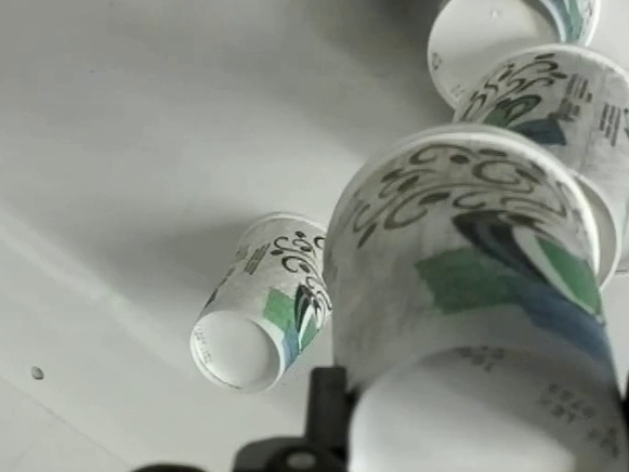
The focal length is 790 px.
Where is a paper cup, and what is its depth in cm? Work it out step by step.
Location: (267, 312)
Endpoints: (222, 280), (317, 331)
Size in the image = √((317 − 222)² + (331 − 280)²) = 108 px
Actual size ≈ 6.7 cm
Distance = focal length × actual size / size in the image = 790 × 6.7 / 108 = 49.0 cm
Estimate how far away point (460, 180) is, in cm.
21.0
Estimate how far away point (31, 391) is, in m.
0.702
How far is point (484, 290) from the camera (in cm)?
17.0
